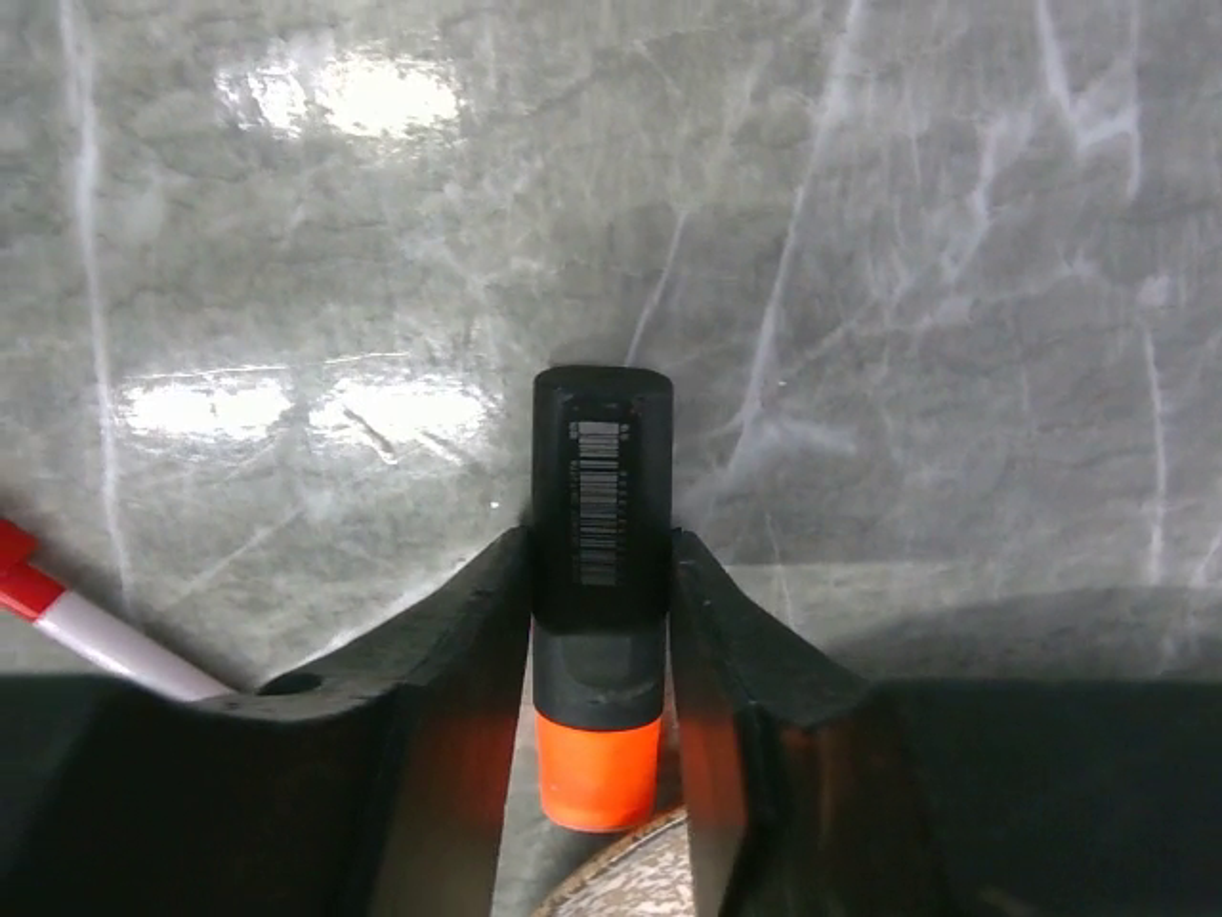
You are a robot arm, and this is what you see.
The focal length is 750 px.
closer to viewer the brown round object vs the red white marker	the red white marker
